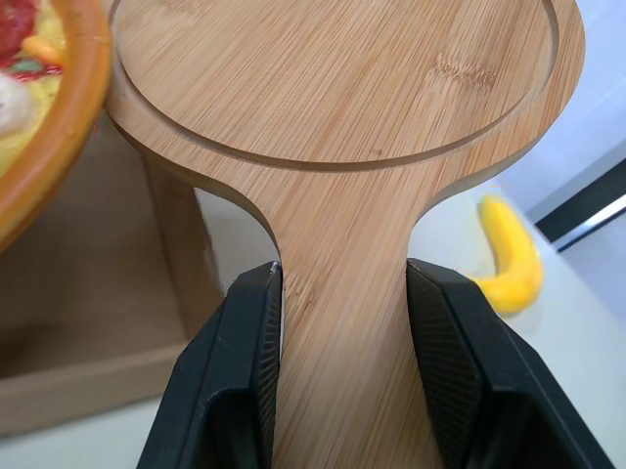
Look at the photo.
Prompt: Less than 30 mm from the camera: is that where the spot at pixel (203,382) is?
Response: No

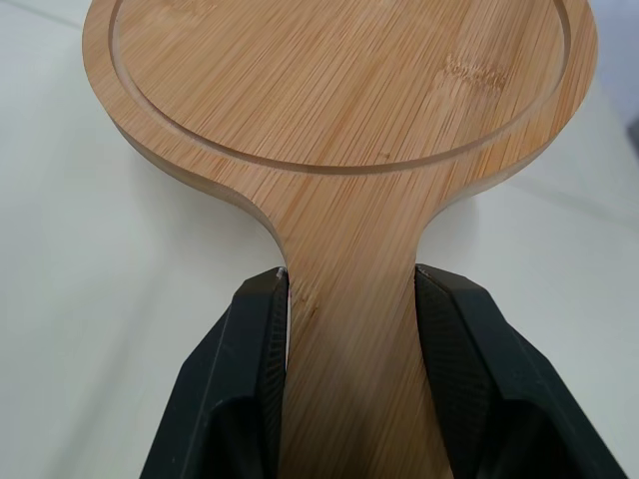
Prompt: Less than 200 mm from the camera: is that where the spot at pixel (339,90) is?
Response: Yes

